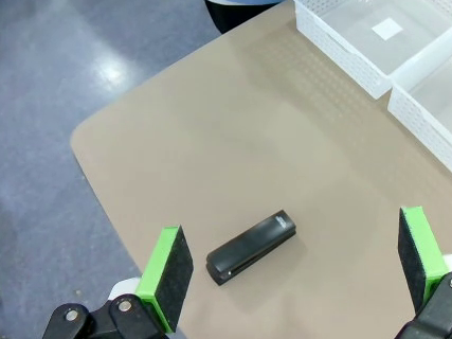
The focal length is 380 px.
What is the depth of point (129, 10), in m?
2.002
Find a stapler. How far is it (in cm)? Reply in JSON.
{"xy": [250, 247], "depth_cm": 43.3}
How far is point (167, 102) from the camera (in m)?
0.589
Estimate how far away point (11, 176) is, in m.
1.484
